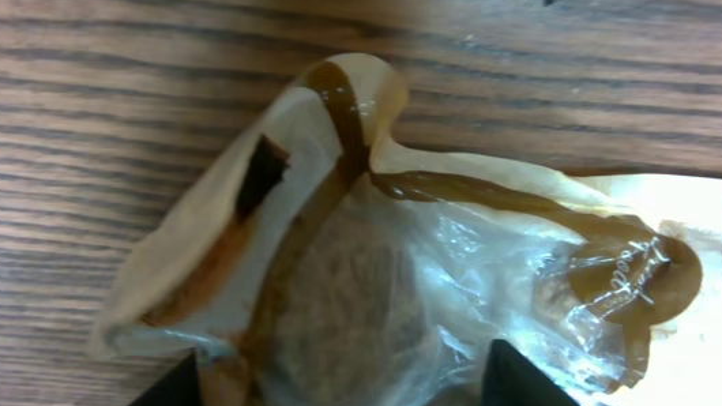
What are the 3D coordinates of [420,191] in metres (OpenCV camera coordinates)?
(0.011, -0.002, 0.081)

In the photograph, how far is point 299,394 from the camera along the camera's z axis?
9.0 centimetres

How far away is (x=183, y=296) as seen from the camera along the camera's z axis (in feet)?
0.259

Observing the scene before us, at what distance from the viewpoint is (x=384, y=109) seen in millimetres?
81

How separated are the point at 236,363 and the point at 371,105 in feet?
0.181

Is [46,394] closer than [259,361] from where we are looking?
No

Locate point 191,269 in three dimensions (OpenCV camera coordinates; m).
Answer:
(-0.030, 0.012, 0.078)

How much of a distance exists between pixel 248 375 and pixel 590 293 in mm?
71

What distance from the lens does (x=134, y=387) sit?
0.384 feet

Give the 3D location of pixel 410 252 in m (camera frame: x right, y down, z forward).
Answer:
(0.009, 0.009, 0.084)

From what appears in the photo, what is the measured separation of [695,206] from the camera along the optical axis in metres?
0.092

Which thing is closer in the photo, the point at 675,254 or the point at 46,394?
the point at 675,254

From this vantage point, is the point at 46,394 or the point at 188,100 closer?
the point at 188,100

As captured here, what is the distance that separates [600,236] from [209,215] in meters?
0.074

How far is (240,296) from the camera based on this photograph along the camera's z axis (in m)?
0.081

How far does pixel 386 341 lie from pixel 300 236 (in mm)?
27

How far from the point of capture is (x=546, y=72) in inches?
3.27

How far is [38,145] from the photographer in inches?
3.53

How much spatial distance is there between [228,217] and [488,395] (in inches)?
2.50

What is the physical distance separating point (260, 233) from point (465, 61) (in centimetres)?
4.9

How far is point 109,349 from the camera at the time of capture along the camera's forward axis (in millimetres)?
108
